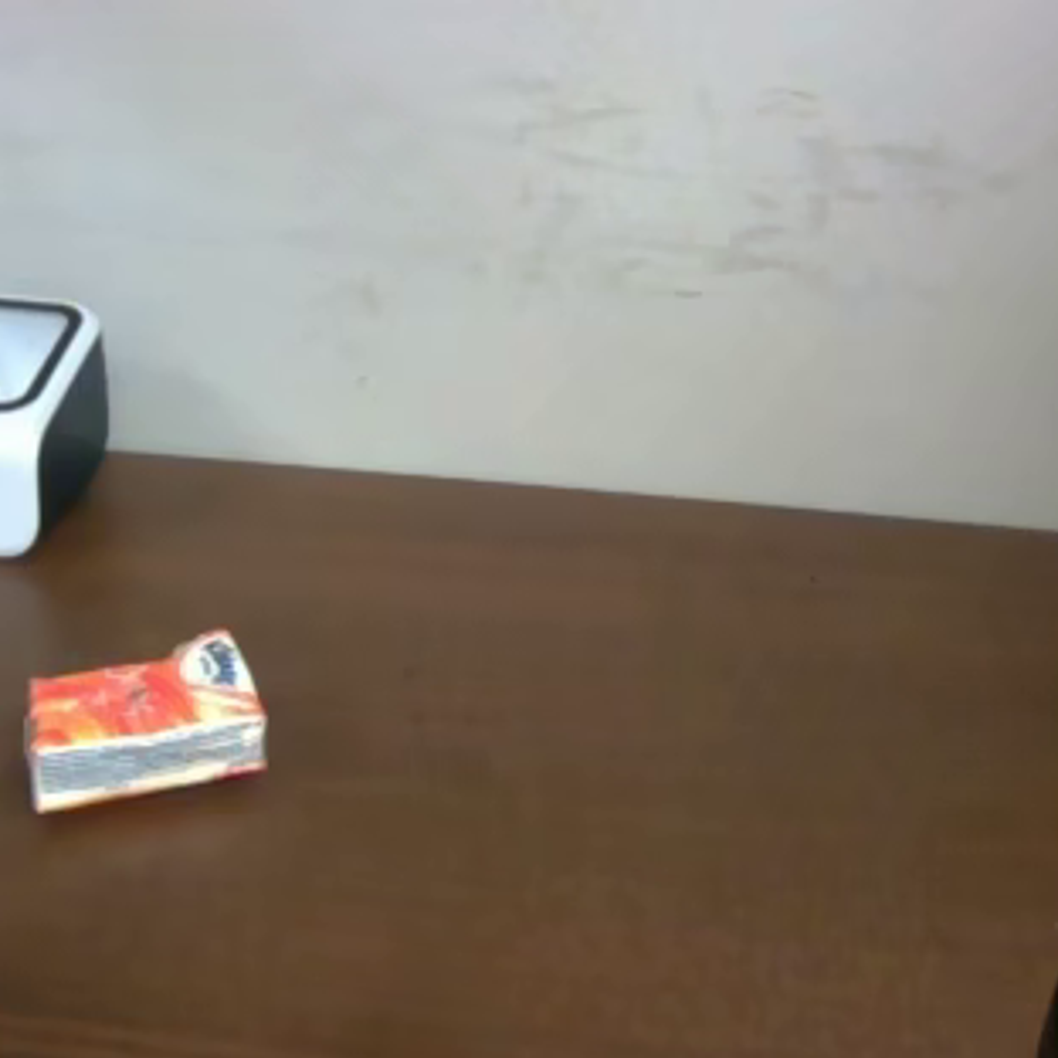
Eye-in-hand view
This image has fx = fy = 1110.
<question>How long is the orange-red snack packet located at (x=147, y=727) please? Measure in centimetres. Tell me briefly.</question>
<answer>Measured along its longest side, the orange-red snack packet located at (x=147, y=727) is about 7.3 centimetres.</answer>
<question>Give me the depth of the orange-red snack packet located at (x=147, y=727). Measure in centimetres. Tell me briefly.</question>
<answer>The orange-red snack packet located at (x=147, y=727) has a depth from the camera of 35.7 centimetres.</answer>
